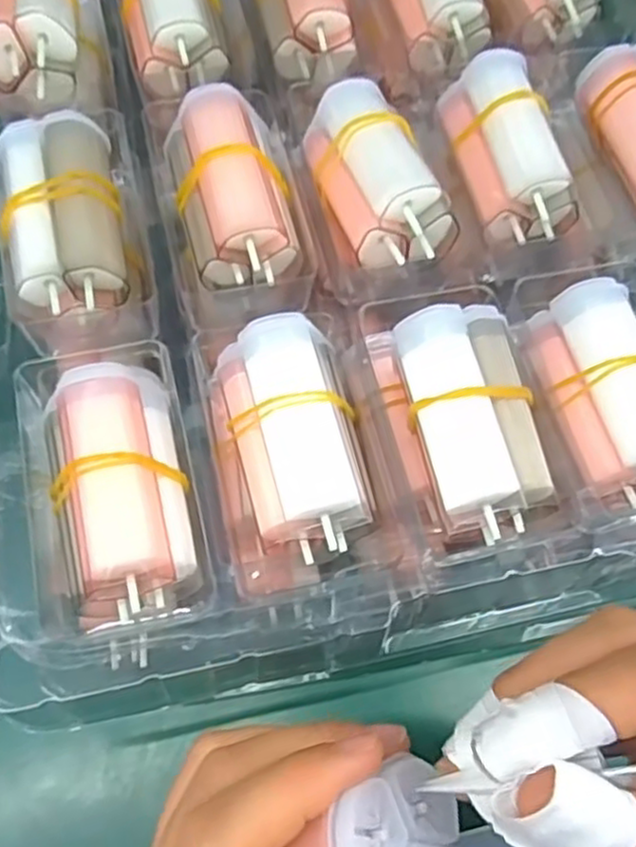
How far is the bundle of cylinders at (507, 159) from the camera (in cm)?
24.8
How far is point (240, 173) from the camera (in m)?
0.225
